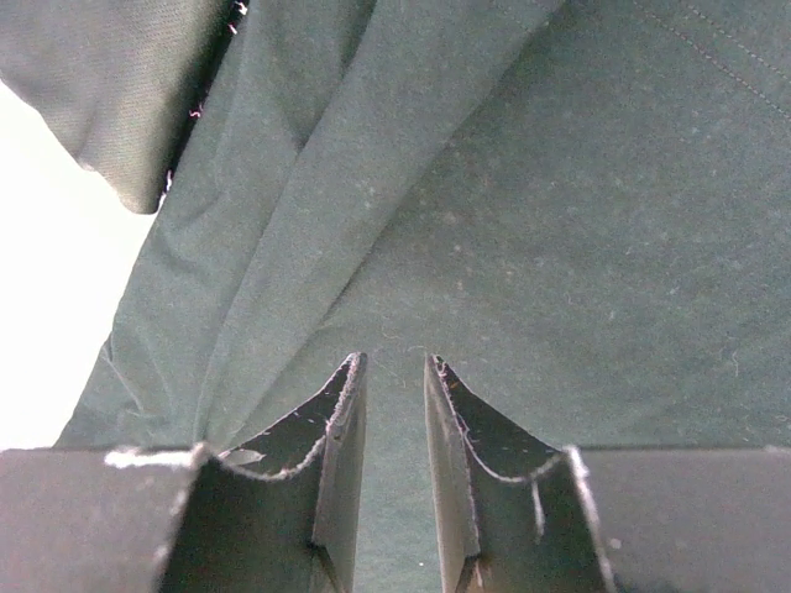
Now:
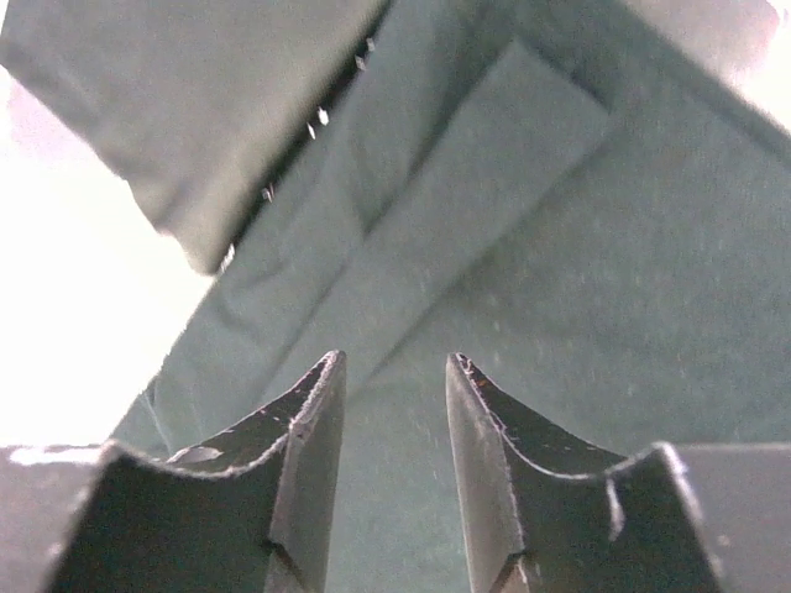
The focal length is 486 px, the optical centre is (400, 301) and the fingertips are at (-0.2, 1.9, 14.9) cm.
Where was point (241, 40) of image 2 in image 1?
out of view
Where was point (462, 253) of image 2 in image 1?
[410, 161]
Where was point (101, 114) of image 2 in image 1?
out of view
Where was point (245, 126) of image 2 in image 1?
[147, 22]
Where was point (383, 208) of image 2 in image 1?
[317, 114]
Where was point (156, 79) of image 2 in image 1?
out of view
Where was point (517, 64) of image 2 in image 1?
out of view
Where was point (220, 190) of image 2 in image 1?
[136, 109]
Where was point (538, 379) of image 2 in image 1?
[508, 307]
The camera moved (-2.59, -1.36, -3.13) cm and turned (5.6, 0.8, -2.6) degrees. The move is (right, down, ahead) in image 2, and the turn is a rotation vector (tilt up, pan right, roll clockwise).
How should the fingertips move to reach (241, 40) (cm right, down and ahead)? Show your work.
Same point in image 1: out of view, so can't triangulate
Depth ≈ 22.1 cm
Right of the camera ≈ -7.3 cm
Down from the camera ≈ -12.1 cm
From the fingertips = (right, down, depth) - fingertips = (-7.3, -12.1, 22.1) - (-0.2, 1.9, 14.9) = (-7.1, -14.0, 7.2) cm
Between the fingers? no
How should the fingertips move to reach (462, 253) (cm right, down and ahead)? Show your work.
Same point in image 1: (410, 161)
Lens distortion: small
Corrected for the turn = (410, 161) rotated by (-5.6, -0.8, 2.6) degrees = (408, 212)
Parallax in x = 408 - 462 = -54 px
Pixels from centre = 408 - 400 = 8 px
Depth = (focal length · move right - pixels from centre · move ahead) / parallax = (486 · (-2.59) - 8 · (-3.13)) / (-54) = (-1258.74 - (-25.04)) / (-54) = -1233.7 / (-54) = 22.8 cm
Right of the camera = (x - centre x) · depth / focal length = (462 - 400) · 22.8 / 486 = 2.9 cm
Down from the camera = (y - centre y) · depth / focal length = (253 - 301) · 22.8 / 486 = -2.3 cm
From the fingertips = (right, down, depth) - fingertips = (2.9, -2.3, 22.8) - (-0.2, 1.9, 14.9) = (3.1, -4.2, 7.9) cm
Between the fingers? no
